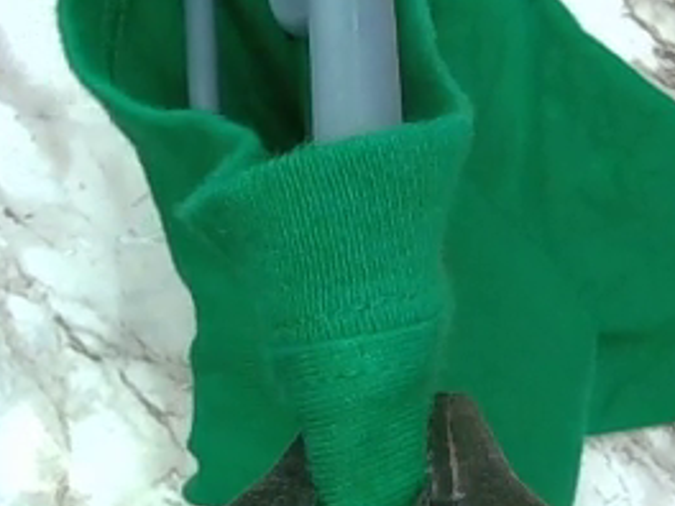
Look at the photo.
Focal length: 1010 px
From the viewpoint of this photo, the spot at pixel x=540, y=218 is 17.8 inches away.
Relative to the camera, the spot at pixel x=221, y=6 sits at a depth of 7.1 inches.
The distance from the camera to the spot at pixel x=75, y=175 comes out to 19.4 inches.
